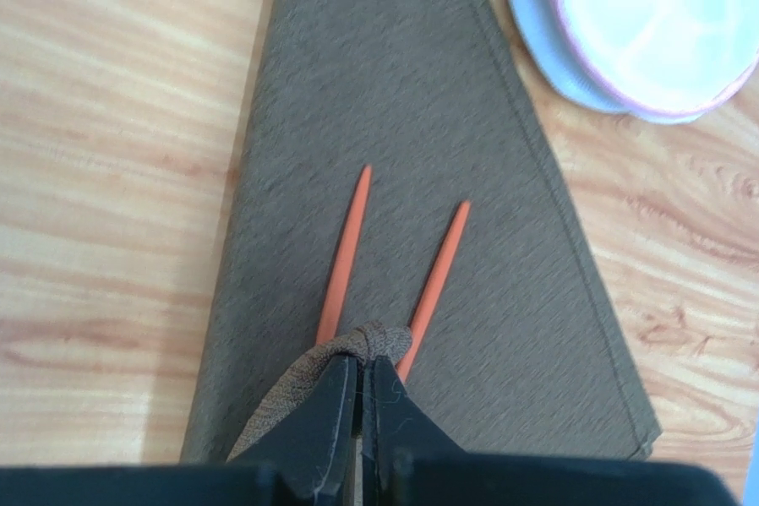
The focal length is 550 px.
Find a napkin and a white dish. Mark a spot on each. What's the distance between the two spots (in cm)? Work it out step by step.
Napkin: pixel (395, 139), depth ≈ 26.6 cm
White dish: pixel (649, 51), depth ≈ 25.6 cm
Difference across the image ≈ 12.7 cm
Depth difference = 26.6 − 25.6 = 1.0 cm
Straight-line distance = √(difference across the image² + depth difference²) = √(12.7² + 1.0²) = 12.7 cm
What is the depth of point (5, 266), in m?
0.20
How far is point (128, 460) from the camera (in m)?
0.22
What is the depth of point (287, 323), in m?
0.25
